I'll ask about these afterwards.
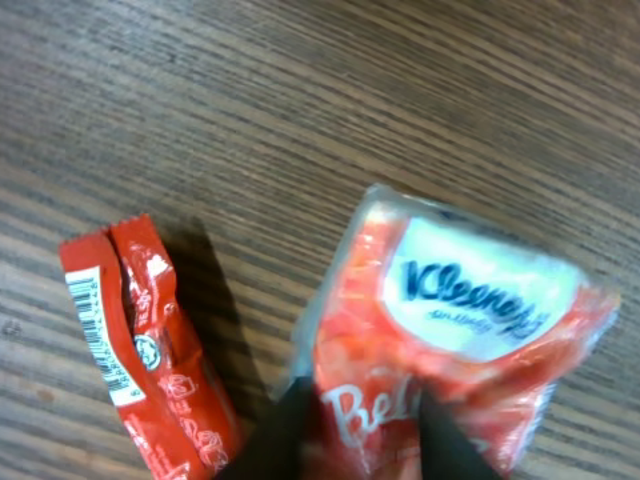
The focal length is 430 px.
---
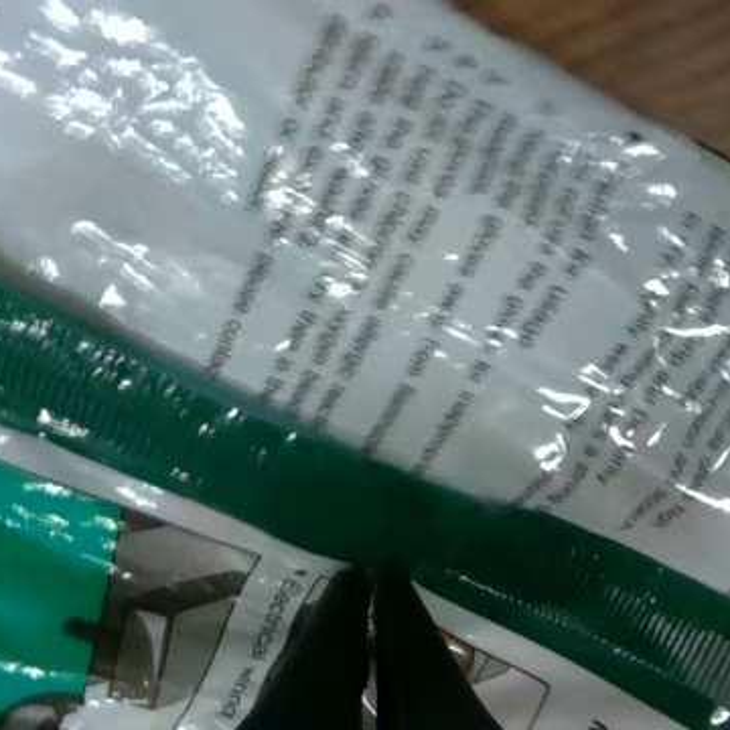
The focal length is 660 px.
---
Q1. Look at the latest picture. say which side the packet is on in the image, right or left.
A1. Right

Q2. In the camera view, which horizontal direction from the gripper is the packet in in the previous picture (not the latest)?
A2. Left

